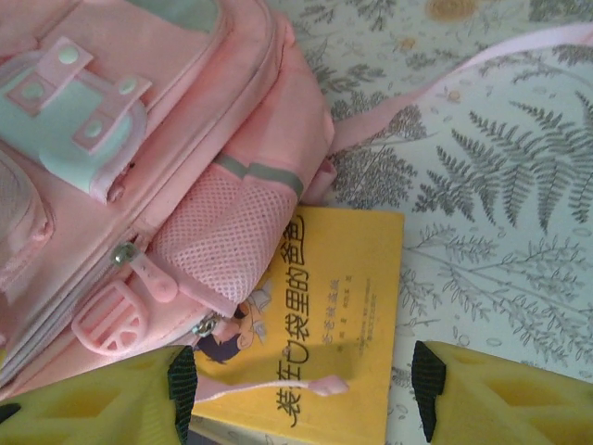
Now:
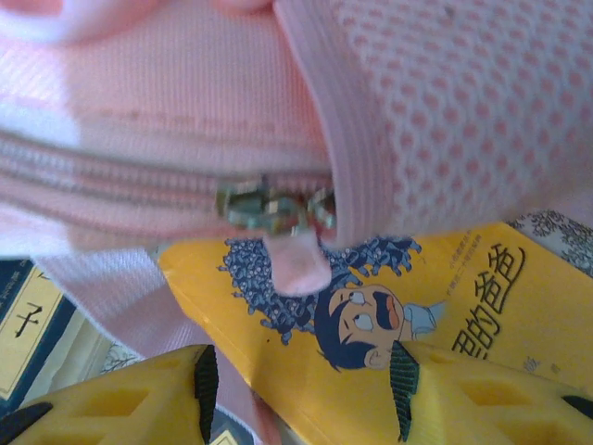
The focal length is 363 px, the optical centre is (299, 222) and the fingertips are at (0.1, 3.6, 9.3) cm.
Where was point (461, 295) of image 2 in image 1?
[277, 267]
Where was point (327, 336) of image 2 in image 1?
[208, 346]
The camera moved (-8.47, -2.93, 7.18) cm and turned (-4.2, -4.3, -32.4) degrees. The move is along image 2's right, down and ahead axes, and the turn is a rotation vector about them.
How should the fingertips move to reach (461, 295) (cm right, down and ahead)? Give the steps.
Same point in image 1: (277, 267)
Lens distortion: small
Corrected for the turn = (277, 267) rotated by (4.2, 4.3, 32.4) degrees = (290, 230)
Shift in x = 290 - 461 = -171 px
Pixels from centre = 290 - 299 = -9 px
Depth = (focal length * move right - pixels from centre * move ahead) / shift = (363 * (-8.47) - (-9) * 7.18) / (-171) = (-3074.61 - (-64.62)) / (-171) = -3009.99 / (-171) = 17.6 cm
Right of the camera: about 8.0 cm
Down from the camera: about 3.6 cm
From the fingertips = (right, down, depth) - fingertips = (8.0, 3.6, 17.6) - (0.1, 3.6, 9.3) = (7.9, 0.0, 8.3) cm
Is that point where the fingertips would close? no
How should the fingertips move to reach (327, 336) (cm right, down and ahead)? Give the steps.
Same point in image 1: (208, 346)
Lens distortion: small
Corrected for the turn = (208, 346) rotated by (4.2, 4.3, 32.4) degrees = (194, 258)
Shift in x = 194 - 327 = -133 px
Pixels from centre = 194 - 299 = -105 px
Depth = (focal length * move right - pixels from centre * move ahead) / shift = (363 * (-8.47) - (-105) * 7.18) / (-133) = (-3074.61 - (-753.9)) / (-133) = -2320.71 / (-133) = 17.4 cm
Right of the camera = (x - centre x) * depth / focal length = (327 - 299) * 17.4 / 363 = 1.3 cm
Down from the camera = (y - centre y) * depth / focal length = (336 - 222) * 17.4 / 363 = 5.5 cm
From the fingertips = (right, down, depth) - fingertips = (1.3, 5.5, 17.4) - (0.1, 3.6, 9.3) = (1.2, 1.9, 8.1) cm
Is that point where the fingertips would close? no
